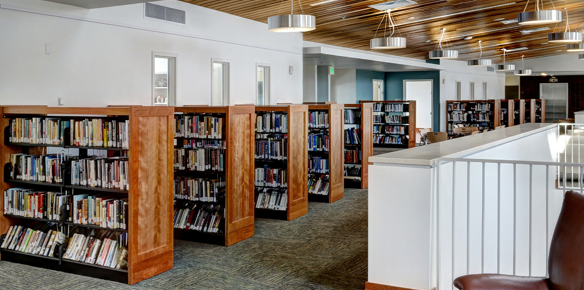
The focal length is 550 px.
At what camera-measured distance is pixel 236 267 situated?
5.41 meters

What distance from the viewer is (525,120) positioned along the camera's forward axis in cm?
2068

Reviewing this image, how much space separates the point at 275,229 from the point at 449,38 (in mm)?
11445

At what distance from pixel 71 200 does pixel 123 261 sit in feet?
2.95

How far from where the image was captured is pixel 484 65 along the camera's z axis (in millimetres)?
17241

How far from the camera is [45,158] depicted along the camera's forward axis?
559cm

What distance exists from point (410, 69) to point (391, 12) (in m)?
9.01

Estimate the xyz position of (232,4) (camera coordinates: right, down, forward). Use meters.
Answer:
(-1.00, -2.38, 9.27)

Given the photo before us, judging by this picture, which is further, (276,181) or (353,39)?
(353,39)

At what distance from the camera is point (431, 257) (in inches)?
160

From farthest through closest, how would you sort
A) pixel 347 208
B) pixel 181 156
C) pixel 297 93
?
pixel 297 93 → pixel 347 208 → pixel 181 156

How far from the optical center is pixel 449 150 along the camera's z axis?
15.0 feet

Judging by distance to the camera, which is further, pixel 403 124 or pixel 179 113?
pixel 403 124

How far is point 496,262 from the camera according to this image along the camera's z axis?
5961 millimetres

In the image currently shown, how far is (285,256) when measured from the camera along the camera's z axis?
5.80 metres

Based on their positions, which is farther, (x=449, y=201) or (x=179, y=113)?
(x=179, y=113)

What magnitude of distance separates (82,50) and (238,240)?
3.17 meters

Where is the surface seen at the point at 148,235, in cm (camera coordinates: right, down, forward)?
(-133, 84, 511)

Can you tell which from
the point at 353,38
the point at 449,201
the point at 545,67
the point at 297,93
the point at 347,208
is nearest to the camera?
the point at 449,201

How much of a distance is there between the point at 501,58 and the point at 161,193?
72.3 ft

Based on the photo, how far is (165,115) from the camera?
206 inches

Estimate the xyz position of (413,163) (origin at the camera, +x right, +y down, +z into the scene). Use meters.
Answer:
(0.90, 0.14, 4.06)

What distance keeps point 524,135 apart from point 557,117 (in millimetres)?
23174
